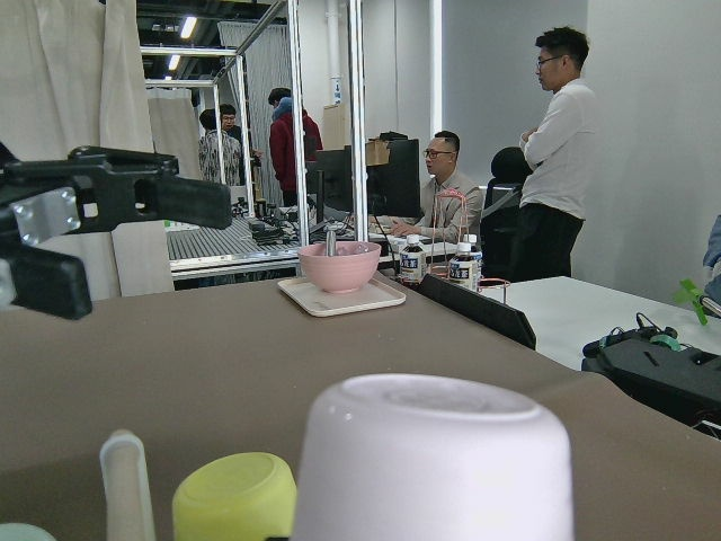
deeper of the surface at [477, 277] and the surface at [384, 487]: The surface at [477, 277].
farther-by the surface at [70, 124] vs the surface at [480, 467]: 1.544m.
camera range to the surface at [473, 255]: 1.152m.
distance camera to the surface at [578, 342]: 1.125m.
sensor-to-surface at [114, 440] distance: 0.258m.
